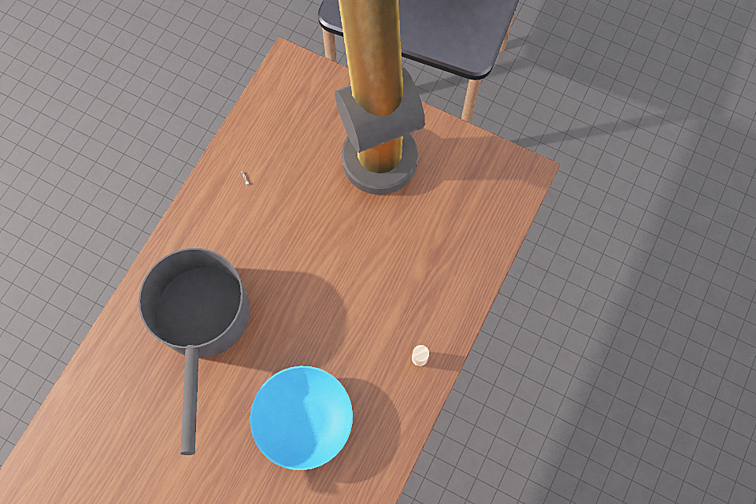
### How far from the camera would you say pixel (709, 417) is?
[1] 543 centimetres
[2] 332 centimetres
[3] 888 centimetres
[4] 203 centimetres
[4]

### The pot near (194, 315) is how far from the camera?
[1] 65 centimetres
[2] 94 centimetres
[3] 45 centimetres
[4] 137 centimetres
[4]

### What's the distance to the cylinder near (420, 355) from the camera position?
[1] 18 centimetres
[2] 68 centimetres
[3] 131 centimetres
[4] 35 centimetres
[3]

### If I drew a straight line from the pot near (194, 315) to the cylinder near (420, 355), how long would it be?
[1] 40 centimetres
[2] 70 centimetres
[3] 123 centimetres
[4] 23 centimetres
[1]

